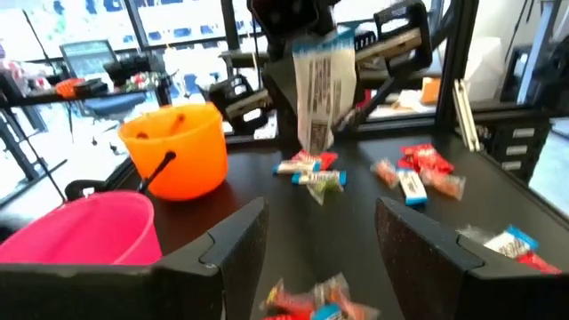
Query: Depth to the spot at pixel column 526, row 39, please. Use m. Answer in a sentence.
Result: Measured from the camera, the spot at pixel column 526, row 39 is 2.70 m away.
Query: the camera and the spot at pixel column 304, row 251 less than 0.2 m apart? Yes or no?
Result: No.
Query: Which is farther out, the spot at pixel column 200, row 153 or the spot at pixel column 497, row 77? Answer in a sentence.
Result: Given the spot at pixel column 200, row 153 and the spot at pixel column 497, row 77, the farther one from the lens is the spot at pixel column 497, row 77.
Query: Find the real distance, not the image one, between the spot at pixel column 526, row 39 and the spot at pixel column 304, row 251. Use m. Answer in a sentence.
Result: In the real scene, the spot at pixel column 526, row 39 and the spot at pixel column 304, row 251 are separated by 3.47 m, point to point.
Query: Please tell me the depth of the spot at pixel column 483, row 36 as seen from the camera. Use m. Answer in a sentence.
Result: Along the camera's viewing axis, the spot at pixel column 483, row 36 is 2.72 m out.
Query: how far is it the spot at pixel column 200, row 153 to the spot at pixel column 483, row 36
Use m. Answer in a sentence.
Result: The vector from the spot at pixel column 200, row 153 to the spot at pixel column 483, row 36 has a length of 3.25 m.
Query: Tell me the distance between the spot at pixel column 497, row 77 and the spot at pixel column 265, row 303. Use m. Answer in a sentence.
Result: The distance of the spot at pixel column 497, row 77 from the spot at pixel column 265, row 303 is about 3.44 m.
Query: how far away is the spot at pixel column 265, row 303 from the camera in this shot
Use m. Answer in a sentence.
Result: The spot at pixel column 265, row 303 lies at roughly 0.32 m from the camera.
